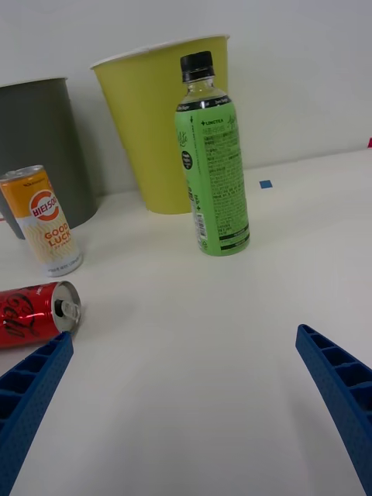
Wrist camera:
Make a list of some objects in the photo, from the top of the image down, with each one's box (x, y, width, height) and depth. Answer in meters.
yellow bucket: [91, 35, 138, 179], 0.392 m
green plastic bottle: [175, 51, 75, 205], 0.286 m
dark gray bucket: [0, 78, 97, 161], 0.443 m
orange beverage can: [0, 165, 83, 112], 0.340 m
red soda can: [0, 281, 81, 68], 0.261 m

